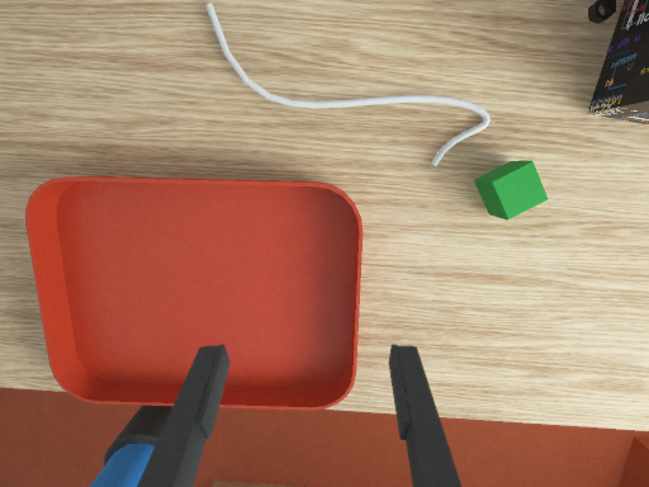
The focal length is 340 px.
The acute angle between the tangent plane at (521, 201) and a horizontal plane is 0 degrees.
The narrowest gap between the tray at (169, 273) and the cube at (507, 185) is 4 inches.
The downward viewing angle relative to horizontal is 77 degrees.
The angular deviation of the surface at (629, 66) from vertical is 0 degrees.
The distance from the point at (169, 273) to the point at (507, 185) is 13 inches.
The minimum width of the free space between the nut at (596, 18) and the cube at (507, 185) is 5 inches.
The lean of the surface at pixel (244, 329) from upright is 90 degrees.
